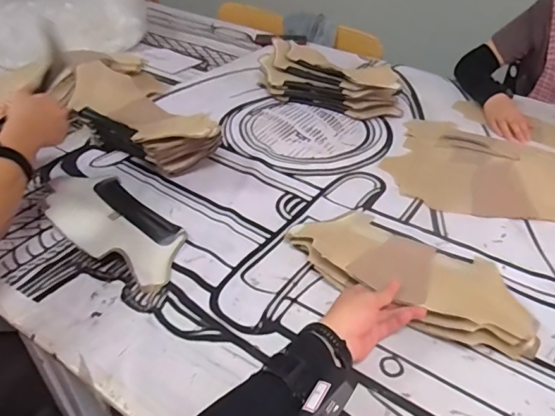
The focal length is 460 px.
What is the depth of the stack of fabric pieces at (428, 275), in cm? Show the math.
Endpoints: (285, 235), (538, 330)
True span ≈ 38.8 cm
Span in pixels = √((538 - 285)² + (330 - 235)²) = 270 px
Distance from the camera = focal length × true span / span in pixels = 460 × 38.8 / 270 = 66.1 cm
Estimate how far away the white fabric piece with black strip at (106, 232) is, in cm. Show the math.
Endpoints: (50, 181), (170, 274)
True span ≈ 26.7 cm
Span in pixels = √((170 - 50)² + (274 - 181)²) = 152 px
Distance from the camera = focal length × true span / span in pixels = 460 × 26.7 / 152 = 80.8 cm
